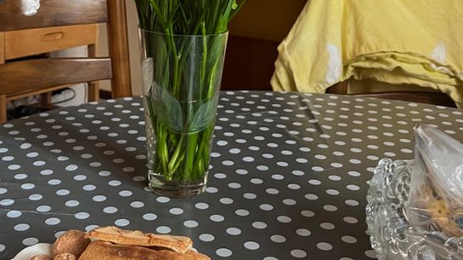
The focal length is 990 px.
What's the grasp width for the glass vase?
Something like 8.5 cm.

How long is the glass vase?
I'd guess 19.6 cm.

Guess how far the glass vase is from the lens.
Roughly 119.7 cm from the viewpoint.

